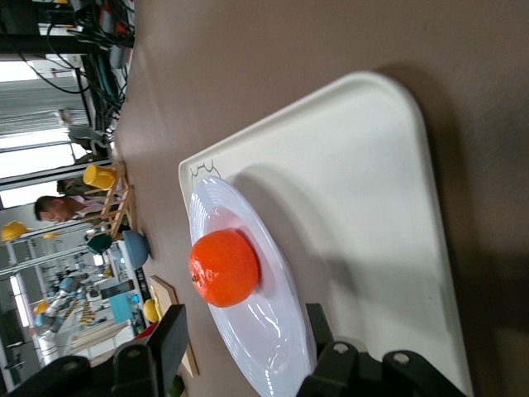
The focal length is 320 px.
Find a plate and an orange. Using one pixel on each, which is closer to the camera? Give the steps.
Plate: pixel (269, 341), depth ≈ 32.3 cm
Orange: pixel (223, 260), depth ≈ 29.1 cm
Comparison: 29.1 < 32.3
Closer: orange
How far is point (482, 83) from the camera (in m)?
0.120
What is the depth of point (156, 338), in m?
0.123
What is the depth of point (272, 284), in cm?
30.5
